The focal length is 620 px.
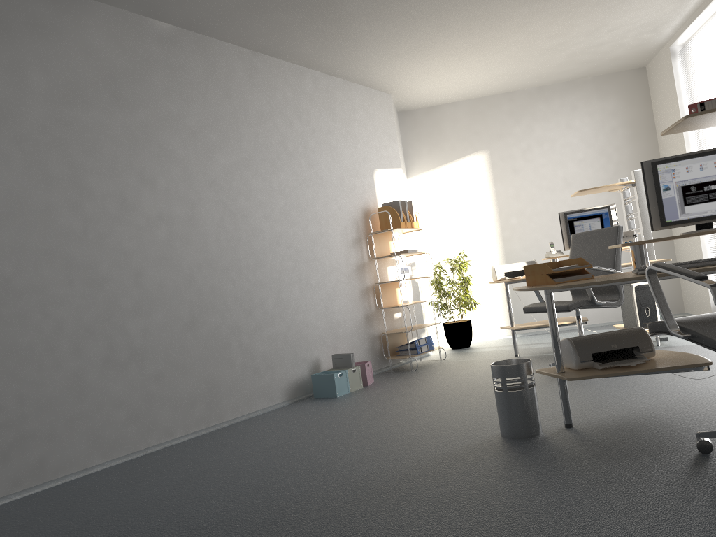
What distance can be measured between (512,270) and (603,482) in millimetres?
3849

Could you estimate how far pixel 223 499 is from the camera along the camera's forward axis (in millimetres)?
2781

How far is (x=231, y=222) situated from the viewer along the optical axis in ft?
15.9

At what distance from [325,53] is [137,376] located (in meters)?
3.27

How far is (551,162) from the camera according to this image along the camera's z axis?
297 inches

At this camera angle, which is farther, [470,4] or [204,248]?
[470,4]

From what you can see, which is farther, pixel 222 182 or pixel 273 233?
pixel 273 233

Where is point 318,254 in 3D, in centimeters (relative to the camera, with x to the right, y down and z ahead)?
(-36, -13, 564)

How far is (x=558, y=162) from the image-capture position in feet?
24.7

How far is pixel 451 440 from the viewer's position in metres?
3.23

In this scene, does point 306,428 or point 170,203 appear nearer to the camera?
point 306,428

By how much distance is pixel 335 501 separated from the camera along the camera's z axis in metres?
2.54

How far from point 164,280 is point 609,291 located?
10.6 ft

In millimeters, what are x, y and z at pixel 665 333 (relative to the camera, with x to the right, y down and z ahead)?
(1233, 262, 2488)

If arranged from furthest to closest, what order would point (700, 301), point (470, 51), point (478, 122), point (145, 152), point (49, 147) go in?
point (478, 122), point (700, 301), point (470, 51), point (145, 152), point (49, 147)

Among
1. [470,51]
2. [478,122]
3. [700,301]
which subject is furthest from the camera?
[478,122]

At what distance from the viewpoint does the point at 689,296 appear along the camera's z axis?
278 inches

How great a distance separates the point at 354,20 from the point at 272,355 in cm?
278

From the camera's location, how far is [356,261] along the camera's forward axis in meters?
6.10

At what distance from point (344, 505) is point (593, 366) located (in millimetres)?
1487

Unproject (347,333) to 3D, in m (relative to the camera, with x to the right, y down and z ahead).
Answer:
(-0.10, 0.61, 5.82)

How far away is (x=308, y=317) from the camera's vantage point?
5.42 m

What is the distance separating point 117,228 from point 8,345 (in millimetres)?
996
